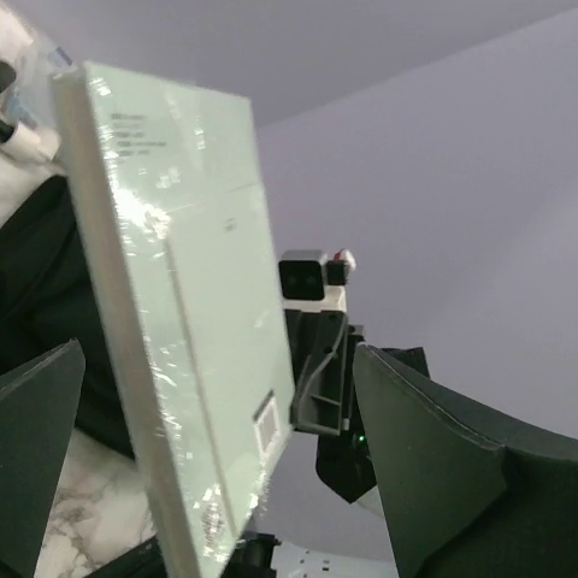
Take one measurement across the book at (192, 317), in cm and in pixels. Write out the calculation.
Actual size ≈ 21.1 cm
Edges: (146, 75), (235, 542)
Size in pixels = √((235 − 146)² + (542 − 75)²) = 475 px
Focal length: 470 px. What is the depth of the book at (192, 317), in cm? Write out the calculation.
Distance = focal length × actual size ÷ size in pixels = 470 × 21.1 ÷ 475 = 20.9 cm
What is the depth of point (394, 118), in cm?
92.9
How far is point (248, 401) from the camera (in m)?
0.249
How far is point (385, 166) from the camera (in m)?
0.926
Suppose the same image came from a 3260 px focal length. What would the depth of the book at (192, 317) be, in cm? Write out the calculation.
Distance = focal length × actual size ÷ size in pixels = 3260 × 21.1 ÷ 475 = 144.8 cm
